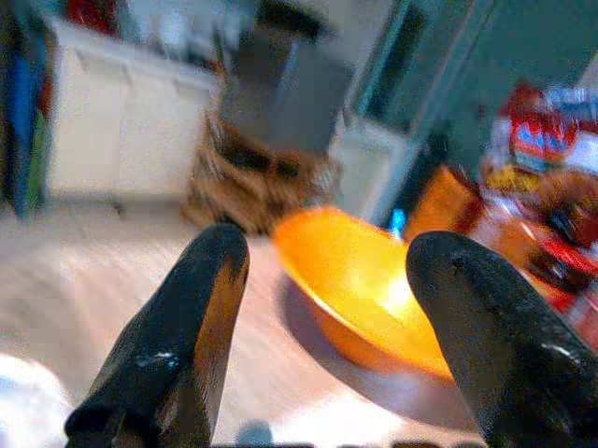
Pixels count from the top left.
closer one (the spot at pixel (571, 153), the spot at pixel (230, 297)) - the spot at pixel (230, 297)
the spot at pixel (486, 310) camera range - 7 centimeters
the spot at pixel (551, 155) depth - 37 centimeters
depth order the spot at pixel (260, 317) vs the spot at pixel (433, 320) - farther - the spot at pixel (260, 317)
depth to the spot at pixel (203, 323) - 6 centimeters
